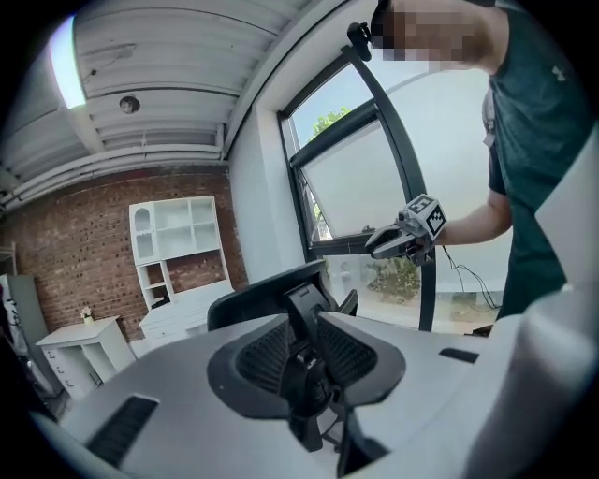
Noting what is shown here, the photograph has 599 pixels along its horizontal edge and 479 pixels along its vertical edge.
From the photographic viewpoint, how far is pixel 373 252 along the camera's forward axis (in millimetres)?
287

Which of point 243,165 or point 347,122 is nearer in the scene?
point 347,122

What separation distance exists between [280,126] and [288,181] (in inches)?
24.35

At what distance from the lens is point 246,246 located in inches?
68.63

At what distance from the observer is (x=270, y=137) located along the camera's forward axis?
113.9 cm

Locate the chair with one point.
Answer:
(272, 300)

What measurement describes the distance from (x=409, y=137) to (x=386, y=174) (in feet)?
0.940

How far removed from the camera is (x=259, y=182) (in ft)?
3.867

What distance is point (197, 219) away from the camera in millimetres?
1552

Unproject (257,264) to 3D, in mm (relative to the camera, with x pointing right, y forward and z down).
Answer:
(-481, 1538, 273)

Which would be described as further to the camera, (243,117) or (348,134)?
(243,117)

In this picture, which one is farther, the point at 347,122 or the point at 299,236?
the point at 299,236

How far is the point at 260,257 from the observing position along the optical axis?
1439 mm

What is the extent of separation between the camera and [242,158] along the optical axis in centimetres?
143.0

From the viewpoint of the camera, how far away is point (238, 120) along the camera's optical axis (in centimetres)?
124.9

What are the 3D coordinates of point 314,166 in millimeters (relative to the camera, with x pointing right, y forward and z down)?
(118, 1161, -647)

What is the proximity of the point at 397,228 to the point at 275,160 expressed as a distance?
1.186 meters

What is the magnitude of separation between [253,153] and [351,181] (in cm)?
96.2
